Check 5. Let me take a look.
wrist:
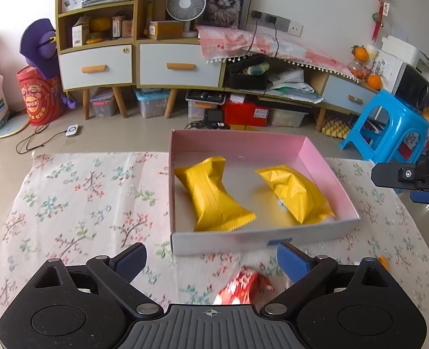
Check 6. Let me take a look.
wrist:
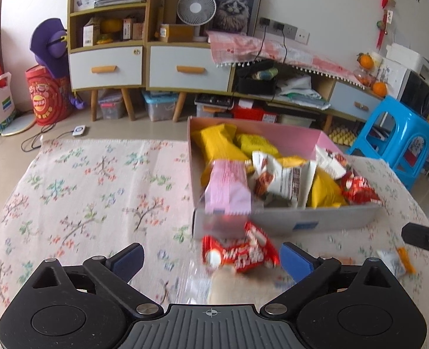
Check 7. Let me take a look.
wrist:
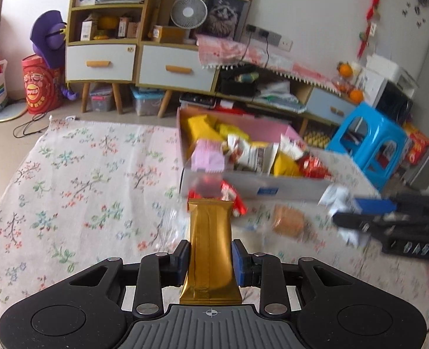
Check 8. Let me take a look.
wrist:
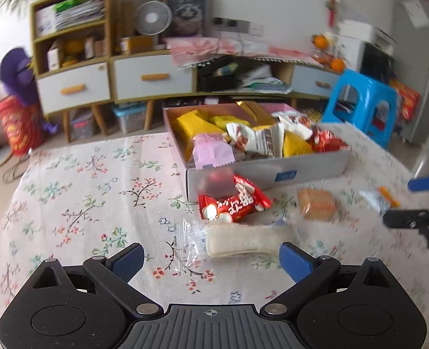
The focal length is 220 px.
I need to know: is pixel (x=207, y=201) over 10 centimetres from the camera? yes
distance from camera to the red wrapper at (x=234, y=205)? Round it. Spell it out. twenty-one centimetres
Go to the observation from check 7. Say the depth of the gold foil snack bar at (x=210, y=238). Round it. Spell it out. fourteen centimetres
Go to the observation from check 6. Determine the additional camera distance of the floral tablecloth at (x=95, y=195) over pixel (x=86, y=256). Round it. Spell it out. six centimetres
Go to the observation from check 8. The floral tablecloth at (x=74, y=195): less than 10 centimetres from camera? no
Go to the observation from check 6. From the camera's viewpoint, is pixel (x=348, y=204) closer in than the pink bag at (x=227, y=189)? no
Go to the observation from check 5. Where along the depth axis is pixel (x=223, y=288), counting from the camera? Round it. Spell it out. twenty centimetres
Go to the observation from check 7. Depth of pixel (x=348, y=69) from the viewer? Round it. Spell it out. one hundred seventeen centimetres
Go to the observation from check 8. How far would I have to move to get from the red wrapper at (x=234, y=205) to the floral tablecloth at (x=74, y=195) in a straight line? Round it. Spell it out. twenty-one centimetres
